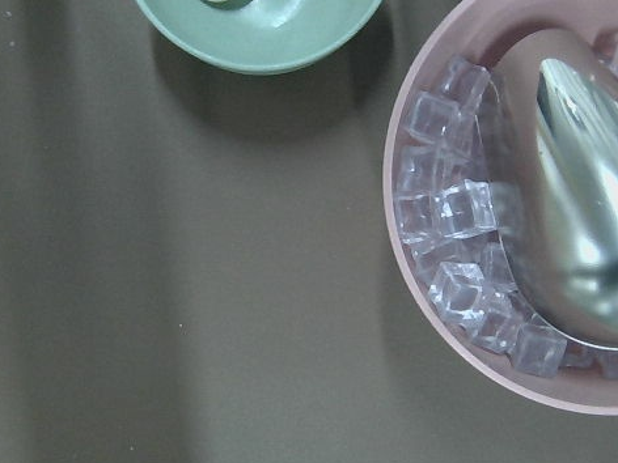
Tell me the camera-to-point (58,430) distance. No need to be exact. It's roughly 34 cm from the lens.
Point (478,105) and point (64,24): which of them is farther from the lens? The more distant is point (64,24).
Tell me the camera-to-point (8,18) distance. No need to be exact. Maybe 34 cm.
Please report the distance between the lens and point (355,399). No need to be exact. About 34 cm from the camera.
